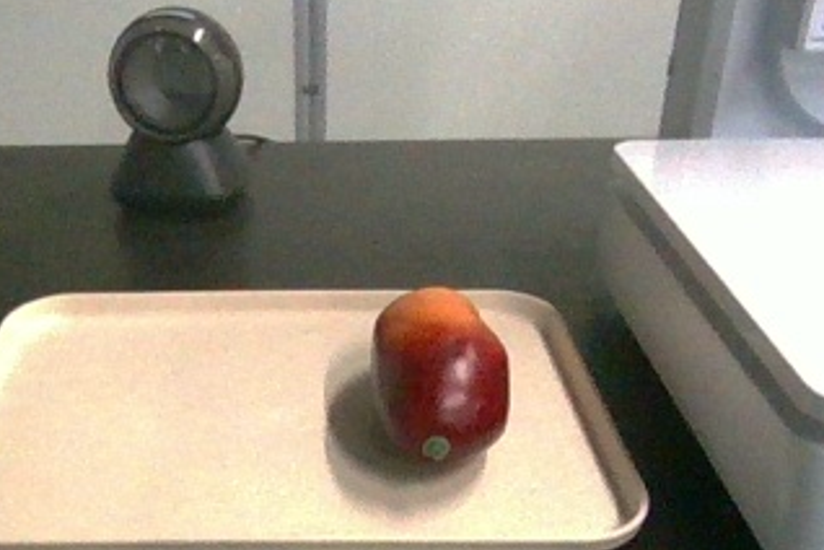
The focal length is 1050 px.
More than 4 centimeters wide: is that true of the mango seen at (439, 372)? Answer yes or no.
Yes
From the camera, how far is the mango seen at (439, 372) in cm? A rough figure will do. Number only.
43
